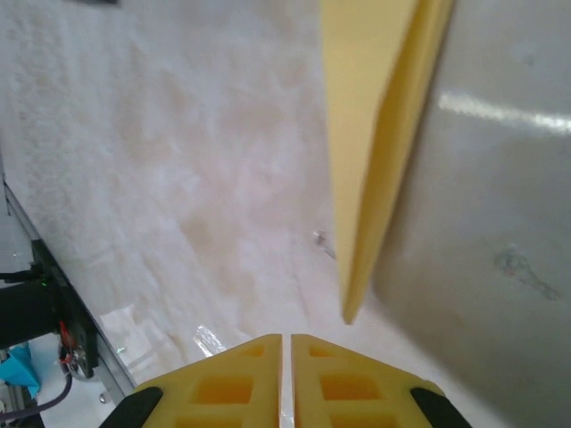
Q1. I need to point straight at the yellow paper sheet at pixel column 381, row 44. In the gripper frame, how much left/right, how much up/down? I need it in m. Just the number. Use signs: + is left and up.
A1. (-0.023, 0.074)

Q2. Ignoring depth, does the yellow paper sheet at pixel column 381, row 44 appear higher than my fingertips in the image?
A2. yes

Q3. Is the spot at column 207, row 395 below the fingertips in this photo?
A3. yes

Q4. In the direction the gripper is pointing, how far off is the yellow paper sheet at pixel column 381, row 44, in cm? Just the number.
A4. 2.6

